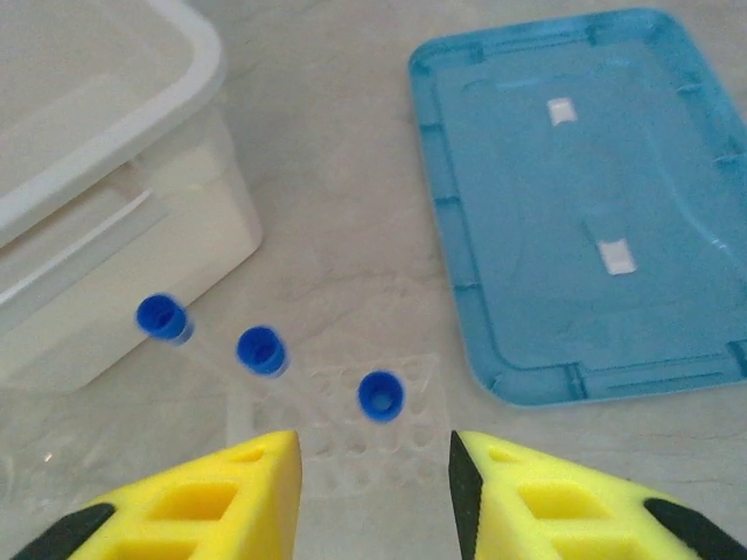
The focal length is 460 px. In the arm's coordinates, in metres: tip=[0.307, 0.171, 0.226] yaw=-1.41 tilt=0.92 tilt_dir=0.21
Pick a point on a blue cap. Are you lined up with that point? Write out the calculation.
Blue cap: at (379, 390)
Spot straight below the gripper: (396, 489)
Gap right in the picture ≈ -0.001 m
Gap up in the picture ≈ 0.025 m
Picture right, in the arm's axes = (cos(yaw), sin(yaw)) = (cos(-1.41), sin(-1.41)) = (0.160, -0.987)
Picture up, in the arm's axes = (-sin(yaw), cos(yaw)) = (0.987, 0.160)
Move = gap right × picture right + gap up × picture up = -0.001 × (0.160, -0.987) + 0.025 × (0.987, 0.160) = (0.025, 0.005) m
Goal = tip + move = (0.307, 0.171) + (0.025, 0.005) = (0.332, 0.176) m
Distance to move = √(0.025² + 0.005²) = 0.025 m
Lined up (within 0.02 m)? 0.025 ≥ 0.02, so no
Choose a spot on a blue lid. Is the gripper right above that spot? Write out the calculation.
Blue lid: at (161, 315)
Spot straight below the gripper: (396, 489)
Gap right in the picture ≈ -0.080 m
Gap up in the picture ≈ 0.052 m
Picture right, in the arm's axes = (cos(yaw), sin(yaw)) = (cos(-1.41), sin(-1.41)) = (0.160, -0.987)
Picture up, in the arm's axes = (-sin(yaw), cos(yaw)) = (0.987, 0.160)
Move = gap right × picture right + gap up × picture up = -0.080 × (0.160, -0.987) + 0.052 × (0.987, 0.160) = (0.039, 0.087) m
Goal = tip + move = (0.307, 0.171) + (0.039, 0.087) = (0.346, 0.258) m
Distance to move = √(0.039² + 0.087²) = 0.095 m
Lined up (within 0.02 m)? 0.095 ≥ 0.02, so no
